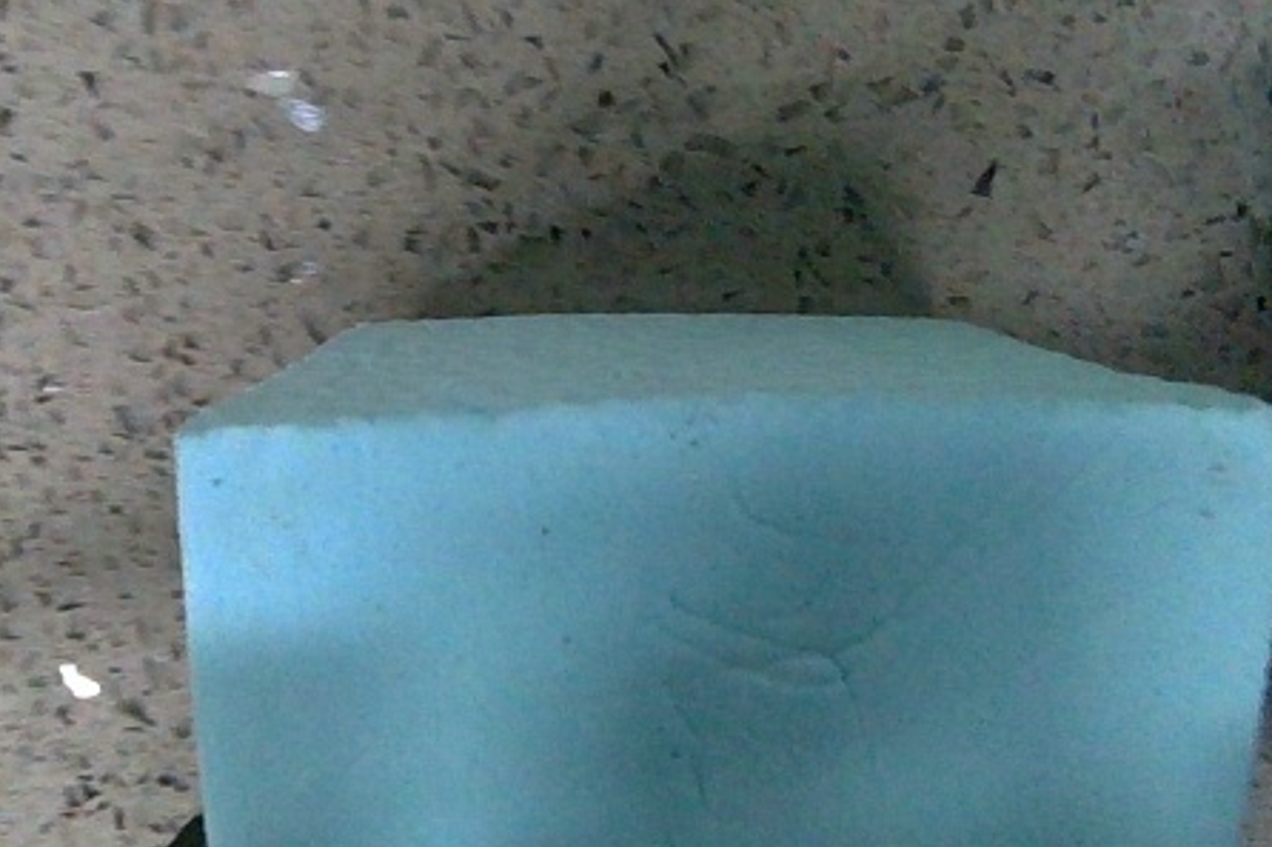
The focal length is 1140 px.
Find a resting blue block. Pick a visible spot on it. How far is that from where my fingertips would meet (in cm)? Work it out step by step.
Where the fingertips would meet: at (623, 668), depth: about 10.0 cm
Resting blue block: at (751, 700), depth: about 6.3 cm
Ahead = object depth - fingertip depth = 6.3 - 10.0 = -3.7 cm
Right of the fingertips: about 0.4 cm
Down from the fingertips: about -0.7 cm
Straight-line distance = sqrt(ahead^2 + right^2 + down^2) = sqrt((-3.7)^2 + 0.4^2 + (-0.7)^2) = 3.8 cm
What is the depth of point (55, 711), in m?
0.125
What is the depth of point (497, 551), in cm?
6.2
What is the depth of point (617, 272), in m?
0.112
